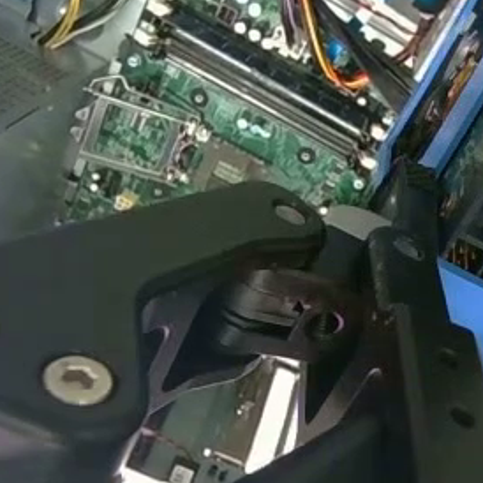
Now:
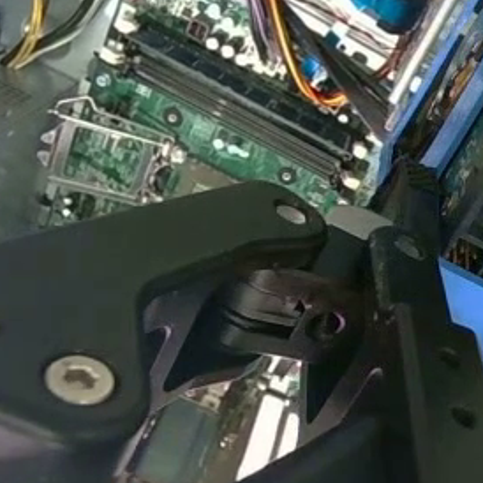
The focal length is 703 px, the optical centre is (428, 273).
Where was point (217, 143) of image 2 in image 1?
[241, 123]
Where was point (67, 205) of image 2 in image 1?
[95, 180]
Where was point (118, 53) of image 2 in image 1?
[151, 35]
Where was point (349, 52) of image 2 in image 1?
[369, 38]
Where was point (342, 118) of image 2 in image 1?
[361, 101]
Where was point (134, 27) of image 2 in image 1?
[168, 10]
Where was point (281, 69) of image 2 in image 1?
[305, 53]
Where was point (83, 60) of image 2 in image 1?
[115, 42]
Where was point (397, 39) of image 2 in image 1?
[417, 26]
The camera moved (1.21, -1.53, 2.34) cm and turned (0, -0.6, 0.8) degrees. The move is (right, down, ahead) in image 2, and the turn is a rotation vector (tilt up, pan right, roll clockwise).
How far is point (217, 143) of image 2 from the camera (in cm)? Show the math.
In image 1: (241, 123)
Lens distortion: small
With the camera's turn undone = (241, 123) rotated by (0, 0.6, -0.8) degrees = (247, 126)
Parallax in x = 247 - 217 = 30 px
Pixels from centre = 247 - 428 = -181 px
Depth = (focal length × move right - pixels from centre × move ahead) / parallax = (703 × 1.21 - (-181) × 2.34) / 30 = (850.63 - (-423.54)) / 30 = 1274.17 / 30 = 42.5 cm
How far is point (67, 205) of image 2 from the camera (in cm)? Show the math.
In image 1: (95, 180)
Lens distortion: small
With the camera's turn undone = (95, 180) rotated by (0, 0.6, -0.8) degrees = (103, 185)
Parallax in x = 103 - 67 = 36 px
Pixels from centre = 103 - 428 = -325 px
Depth = (focal length × move right - pixels from centre × move ahead) / parallax = (703 × 1.21 - (-325) × 2.34) / 36 = (850.63 - (-760.5)) / 36 = 1611.13 / 36 = 44.8 cm
